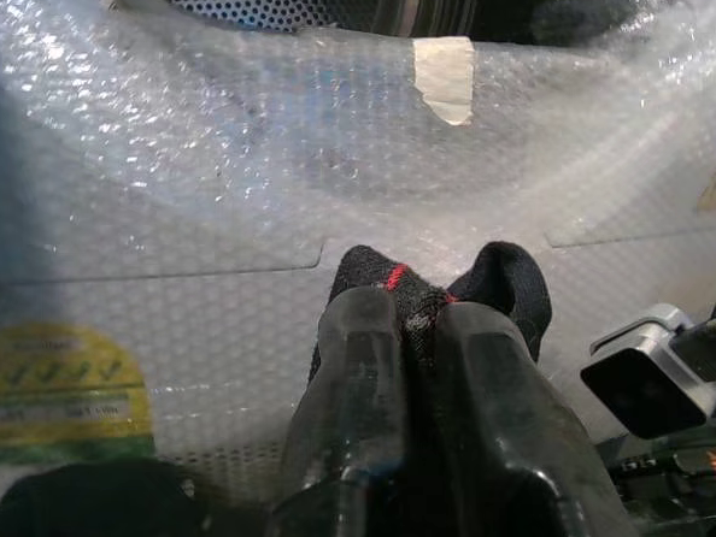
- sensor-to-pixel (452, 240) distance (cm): 26.3
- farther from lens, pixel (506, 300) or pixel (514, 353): pixel (506, 300)
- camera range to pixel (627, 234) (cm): 31.8
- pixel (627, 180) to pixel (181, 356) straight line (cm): 28.7
